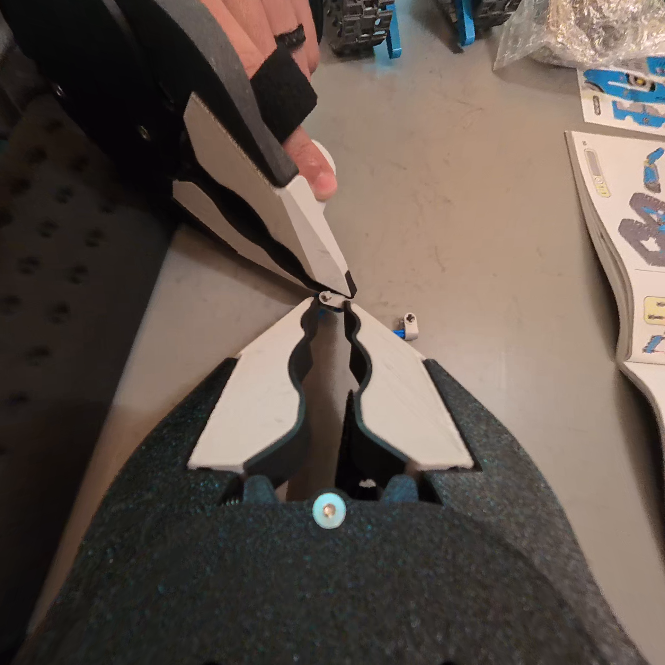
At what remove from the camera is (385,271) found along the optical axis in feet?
0.586

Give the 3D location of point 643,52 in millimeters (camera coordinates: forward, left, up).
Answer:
(206, -229, 206)

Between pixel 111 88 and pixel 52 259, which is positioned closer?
pixel 111 88

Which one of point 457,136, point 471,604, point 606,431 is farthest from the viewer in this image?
point 457,136

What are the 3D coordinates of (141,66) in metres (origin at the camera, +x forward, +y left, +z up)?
(0.092, 0.063, 0.087)

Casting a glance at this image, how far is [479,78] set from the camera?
0.765 ft

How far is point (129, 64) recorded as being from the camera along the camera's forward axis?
0.304ft

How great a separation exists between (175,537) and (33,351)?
0.464 ft

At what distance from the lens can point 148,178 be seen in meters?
0.140

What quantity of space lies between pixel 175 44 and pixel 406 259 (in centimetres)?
14.3

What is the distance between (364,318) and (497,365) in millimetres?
102

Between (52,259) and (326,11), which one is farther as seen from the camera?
(326,11)

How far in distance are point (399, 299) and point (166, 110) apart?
0.458 feet

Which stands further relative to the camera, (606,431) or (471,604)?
(606,431)

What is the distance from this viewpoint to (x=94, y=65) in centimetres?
9.9

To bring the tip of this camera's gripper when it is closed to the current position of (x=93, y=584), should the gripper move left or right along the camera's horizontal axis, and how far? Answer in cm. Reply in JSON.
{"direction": "left", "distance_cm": 3.8}

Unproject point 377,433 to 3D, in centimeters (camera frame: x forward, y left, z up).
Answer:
(7.0, -1.1, -2.5)

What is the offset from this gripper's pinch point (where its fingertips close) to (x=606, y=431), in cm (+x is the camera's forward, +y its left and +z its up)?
(0.8, -15.8, -7.2)

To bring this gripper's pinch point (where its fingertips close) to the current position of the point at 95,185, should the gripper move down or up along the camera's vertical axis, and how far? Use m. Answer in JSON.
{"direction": "up", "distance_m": 0.067}

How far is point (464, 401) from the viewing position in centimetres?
7.9

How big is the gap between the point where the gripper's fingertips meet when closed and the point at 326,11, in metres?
0.265

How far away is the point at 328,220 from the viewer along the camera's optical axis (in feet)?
0.609

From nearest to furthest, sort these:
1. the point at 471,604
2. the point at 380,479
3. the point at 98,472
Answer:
the point at 471,604 → the point at 380,479 → the point at 98,472

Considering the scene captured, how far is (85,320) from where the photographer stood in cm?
13.7

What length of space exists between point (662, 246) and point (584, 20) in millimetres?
181

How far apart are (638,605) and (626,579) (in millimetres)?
11

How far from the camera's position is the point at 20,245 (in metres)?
0.142
